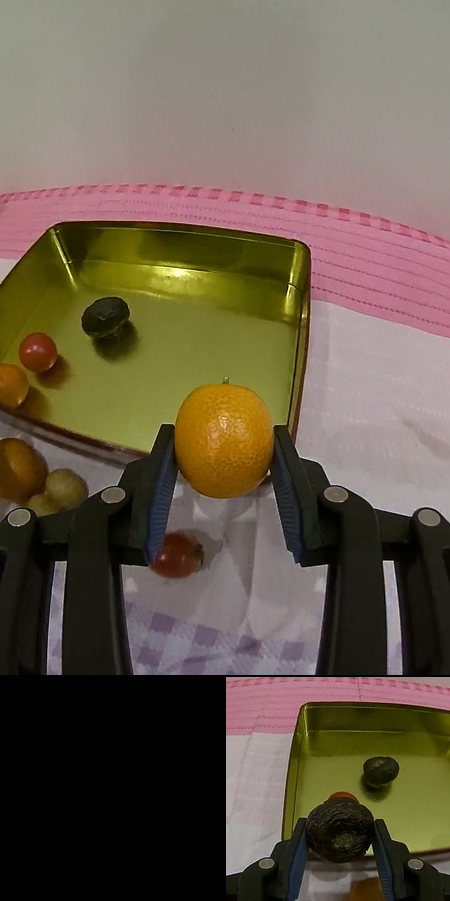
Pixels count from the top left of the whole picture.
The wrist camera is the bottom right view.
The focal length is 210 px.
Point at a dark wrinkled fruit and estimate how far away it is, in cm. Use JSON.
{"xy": [340, 833], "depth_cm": 10.4}
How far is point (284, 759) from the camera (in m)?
0.248
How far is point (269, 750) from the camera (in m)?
0.256
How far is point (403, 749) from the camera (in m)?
0.266
